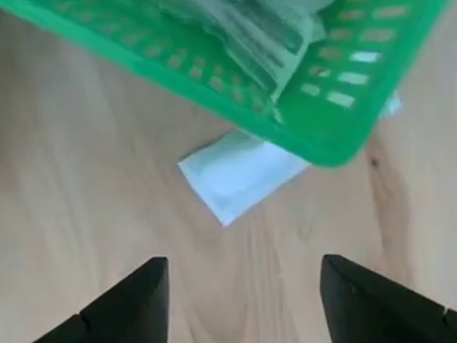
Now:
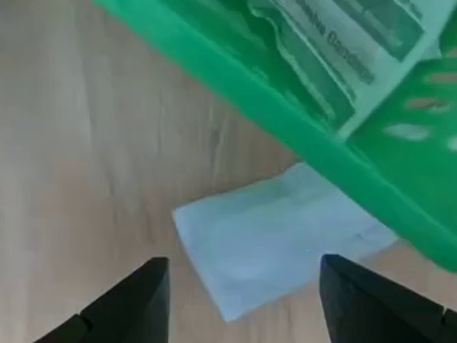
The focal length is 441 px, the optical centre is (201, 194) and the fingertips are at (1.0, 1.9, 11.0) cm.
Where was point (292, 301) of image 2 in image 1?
[263, 205]
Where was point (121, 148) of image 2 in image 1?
[137, 128]
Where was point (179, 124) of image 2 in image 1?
[170, 104]
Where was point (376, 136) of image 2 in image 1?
[292, 96]
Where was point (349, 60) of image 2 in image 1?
[267, 55]
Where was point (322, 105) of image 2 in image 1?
[258, 82]
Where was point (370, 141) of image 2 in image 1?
[289, 100]
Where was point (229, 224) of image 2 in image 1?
[215, 164]
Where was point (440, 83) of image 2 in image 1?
[324, 56]
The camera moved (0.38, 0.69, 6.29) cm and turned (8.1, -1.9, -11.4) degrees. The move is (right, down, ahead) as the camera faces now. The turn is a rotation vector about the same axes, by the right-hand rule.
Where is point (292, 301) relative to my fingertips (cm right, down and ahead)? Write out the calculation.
In image 1: (263, 205)
Lens distortion: small
Without the rotation = (263, 205) rotated by (-8.1, 1.9, 11.4) degrees = (269, 282)
Disparity in x = 269 - 292 = -23 px
Pixels from centre = 269 - 201 = 68 px
Depth = (focal length × move right - pixels from centre × move ahead) / disparity = (441 × 0.38 - 68 × 6.29) / (-23) = (167.58 - 427.72) / (-23) = -260.14 / (-23) = 11.3 cm
Right of the camera = (x - centre x) × depth / focal length = (292 - 201) × 11.3 / 441 = 2.3 cm
Down from the camera = (y - centre y) × depth / focal length = (301 - 194) × 11.3 / 441 = 2.7 cm
Offset = (right, down, depth) - fingertips = (2.3, 2.7, 11.3) - (1.0, 1.9, 11.0) = (1.3, 0.8, 0.3) cm
Would closing now pinch that exact spot? yes
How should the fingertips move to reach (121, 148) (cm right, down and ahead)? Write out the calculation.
In image 1: (137, 128)
Lens distortion: small
Without the rotation = (137, 128) rotated by (-8.1, 1.9, 11.4) degrees = (160, 181)
Disparity in x = 160 - 121 = 39 px
Pixels from centre = 160 - 201 = -41 px
Depth = (focal length × move right - pixels from centre × move ahead) / disparity = (441 × 0.38 - (-41) × 6.29) / 39 = (167.58 - (-257.89)) / 39 = 425.47 / 39 = 10.9 cm
Right of the camera = (x - centre x) × depth / focal length = (121 - 201) × 10.9 / 441 = -2.0 cm
Down from the camera = (y - centre y) × depth / focal length = (148 - 194) × 10.9 / 441 = -1.1 cm
Offset = (right, down, depth) - fingertips = (-2.0, -1.1, 10.9) - (1.0, 1.9, 11.0) = (-3.0, -3.0, -0.1) cm
Would closing now pinch that exact spot? no
